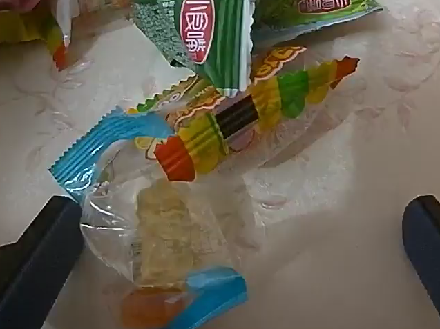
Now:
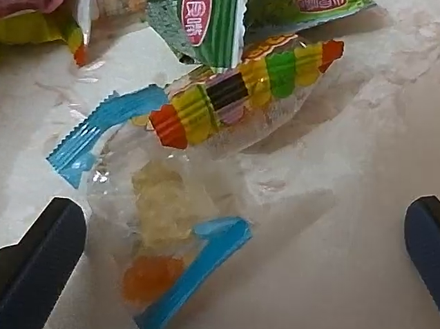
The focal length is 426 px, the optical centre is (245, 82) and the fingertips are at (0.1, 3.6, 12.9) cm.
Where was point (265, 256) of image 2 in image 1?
[267, 279]
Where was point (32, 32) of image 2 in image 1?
[7, 31]
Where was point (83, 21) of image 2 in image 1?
[63, 19]
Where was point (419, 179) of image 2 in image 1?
[420, 187]
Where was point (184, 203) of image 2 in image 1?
[187, 235]
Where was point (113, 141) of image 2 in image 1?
[113, 165]
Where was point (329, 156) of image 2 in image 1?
[332, 169]
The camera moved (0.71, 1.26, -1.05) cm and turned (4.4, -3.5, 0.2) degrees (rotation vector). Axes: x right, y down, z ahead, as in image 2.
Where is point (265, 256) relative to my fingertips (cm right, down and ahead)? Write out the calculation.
Match in image 1: (267, 279)
Lens distortion: too large to triangulate
Estimated depth ≈ 11.4 cm
Right of the camera ≈ 0.6 cm
Down from the camera ≈ 4.9 cm
Offset = (right, down, depth) - fingertips = (0.6, 4.9, 11.4) - (0.1, 3.6, 12.9) = (0.5, 1.3, -1.5) cm
Would closing now pinch that exact spot? yes
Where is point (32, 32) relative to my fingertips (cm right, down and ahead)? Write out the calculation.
Match in image 1: (7, 31)
Lens distortion: significant, but it mostly cancels in the depth
Corrected for the turn = (7, 31) rotated by (-4.4, 3.5, -0.2) degrees = (41, 66)
Parallax in y = 66 - 32 = 34 px
Pixels from centre = 66 - 82 = -16 px
Depth = (focal length · move down - pixels from centre · move ahead) / parallax = (426 · 1.26 - (-16) · (-1.05)) / 34 = (536.76 - 16.8) / 34 = 519.96 / 34 = 15.3 cm
Right of the camera ≈ -8.5 cm
Down from the camera ≈ -2.0 cm
Offset = (right, down, depth) - fingertips = (-8.5, -2.0, 15.3) - (0.1, 3.6, 12.9) = (-8.6, -5.6, 2.4) cm
Would closing now pinch that exact spot? no
